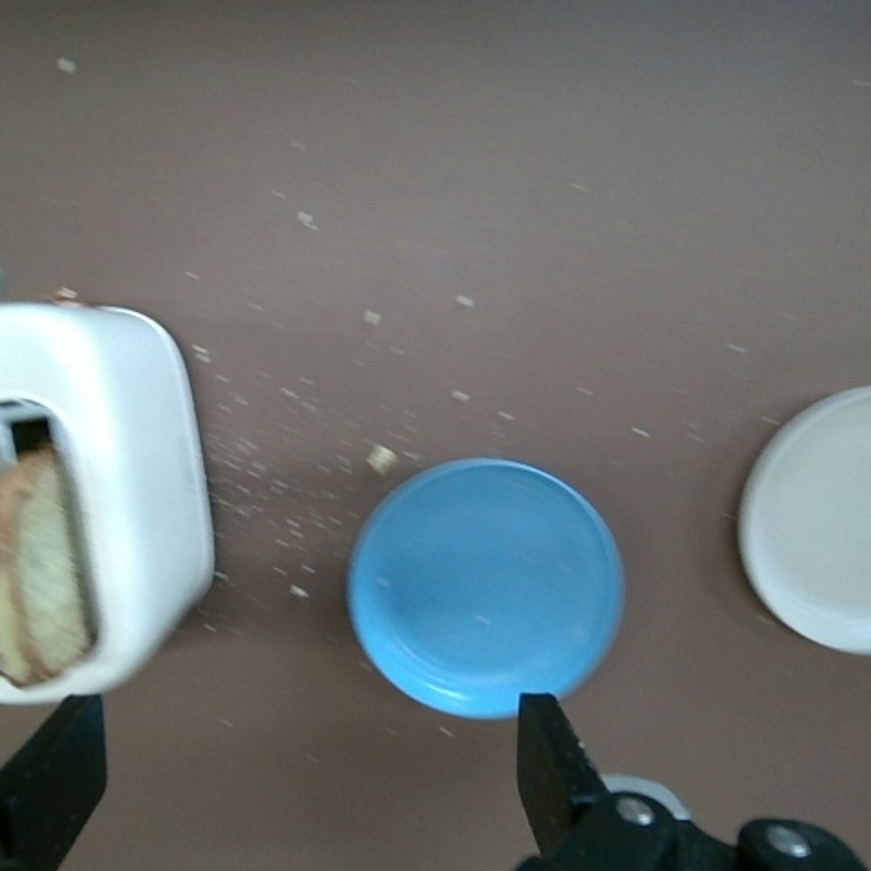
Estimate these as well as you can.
Q1. left or right of the jaws: the blue plate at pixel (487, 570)
Use a full sentence.
A1. With respect to the fingers, the blue plate is located on the right.

Q2. Left or right of the gripper: the white toaster? Use a full sentence.
A2. Aligning the TCP with the white toaster requires a shift to the left.

Q3. Robot, how far up or down in your own frame do you need to shift to line up with the white toaster? Use millimetres. Use a full sentence.
A3. To bring the jaws onto the white toaster vertically in the wrist view, the gripper should travel 79 millimetres up.

Q4. What is the projected distance from the fingertips to the white toaster along the approach direction? Use millimetres. Use a full sentence.
A4. The forward distance from the fingertips along the gripper's axis to the white toaster is 209 millimetres.

